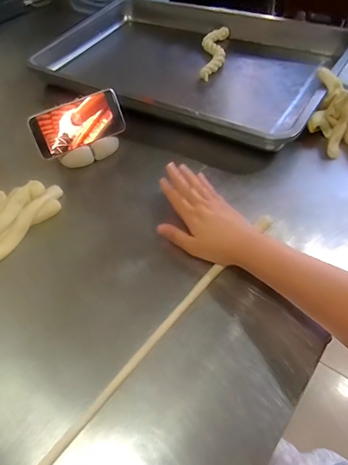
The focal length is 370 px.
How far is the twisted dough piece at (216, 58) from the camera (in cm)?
80.8
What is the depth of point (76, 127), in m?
0.630
